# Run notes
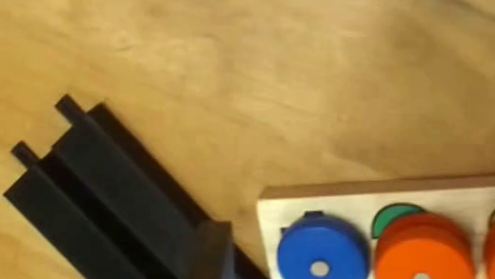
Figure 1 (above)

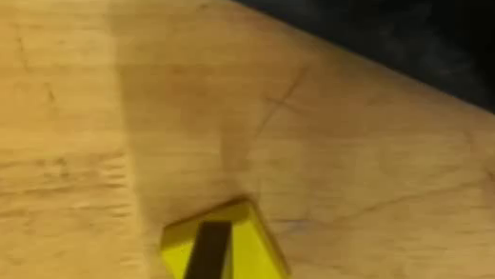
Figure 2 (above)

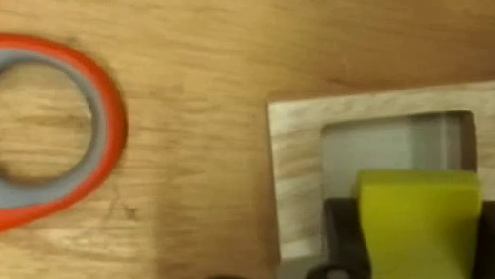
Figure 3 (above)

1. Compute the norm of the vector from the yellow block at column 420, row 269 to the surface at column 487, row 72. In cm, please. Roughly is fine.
5 cm.
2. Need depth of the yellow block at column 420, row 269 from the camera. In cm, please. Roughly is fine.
16 cm.
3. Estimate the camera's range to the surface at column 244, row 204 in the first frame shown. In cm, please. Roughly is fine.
30 cm.
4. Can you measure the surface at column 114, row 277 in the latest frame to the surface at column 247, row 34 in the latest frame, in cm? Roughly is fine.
7 cm.
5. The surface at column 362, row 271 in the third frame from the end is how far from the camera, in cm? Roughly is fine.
27 cm.
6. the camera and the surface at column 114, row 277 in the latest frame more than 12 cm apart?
Yes.
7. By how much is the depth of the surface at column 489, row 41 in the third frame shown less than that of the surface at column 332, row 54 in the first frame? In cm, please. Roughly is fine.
9 cm.
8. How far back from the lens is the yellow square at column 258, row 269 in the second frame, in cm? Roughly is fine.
20 cm.
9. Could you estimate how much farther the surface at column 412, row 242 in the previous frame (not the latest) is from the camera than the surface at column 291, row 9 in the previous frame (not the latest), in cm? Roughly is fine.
5 cm.
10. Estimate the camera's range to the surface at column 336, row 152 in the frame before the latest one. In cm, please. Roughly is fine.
19 cm.
